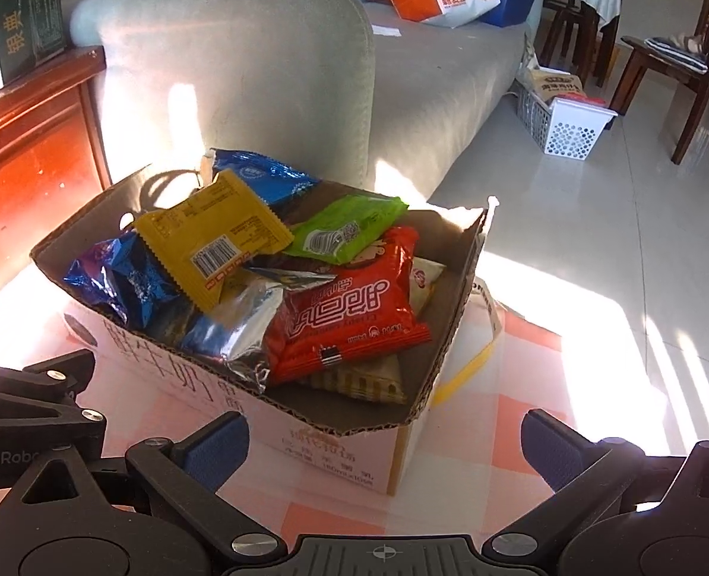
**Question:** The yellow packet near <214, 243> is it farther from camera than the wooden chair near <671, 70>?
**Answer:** No.

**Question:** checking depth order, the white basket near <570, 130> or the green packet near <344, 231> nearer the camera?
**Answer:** green packet

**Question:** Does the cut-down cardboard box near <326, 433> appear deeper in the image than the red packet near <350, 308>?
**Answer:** No.

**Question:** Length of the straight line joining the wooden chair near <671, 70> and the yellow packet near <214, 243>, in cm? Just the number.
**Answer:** 192.5

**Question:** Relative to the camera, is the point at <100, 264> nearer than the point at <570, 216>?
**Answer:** Yes.

